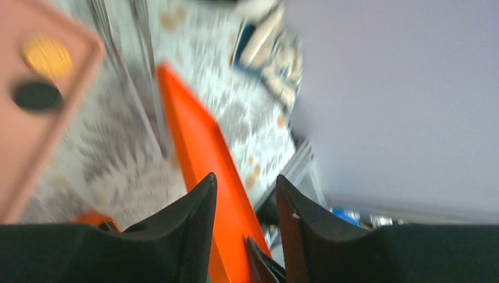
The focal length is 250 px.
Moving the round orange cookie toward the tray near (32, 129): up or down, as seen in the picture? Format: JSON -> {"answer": "down"}
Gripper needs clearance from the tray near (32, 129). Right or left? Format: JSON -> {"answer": "right"}
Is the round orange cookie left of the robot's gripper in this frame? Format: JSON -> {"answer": true}
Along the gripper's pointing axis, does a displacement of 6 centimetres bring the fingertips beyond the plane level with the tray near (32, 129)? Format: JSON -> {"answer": false}
